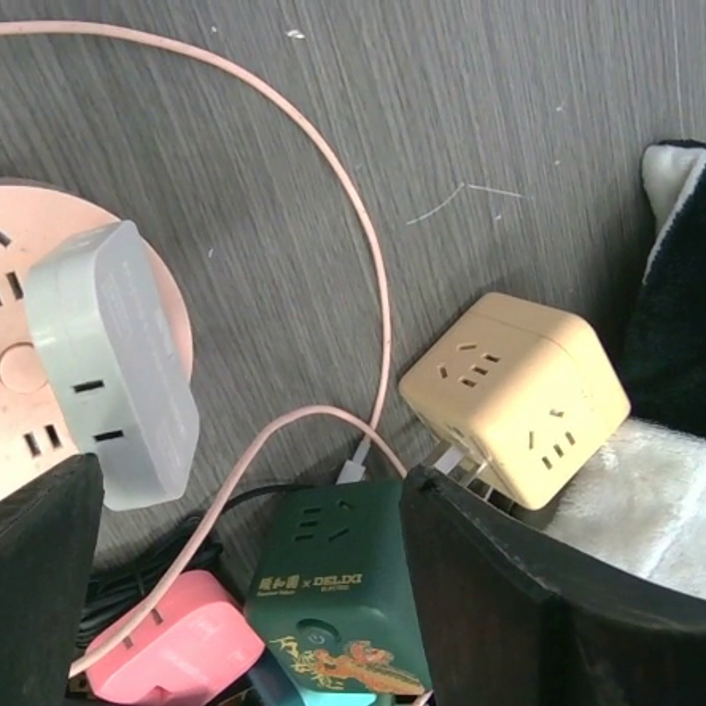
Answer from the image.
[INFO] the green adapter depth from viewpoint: 22.2cm
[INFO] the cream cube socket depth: 24.0cm
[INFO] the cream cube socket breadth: 7.1cm
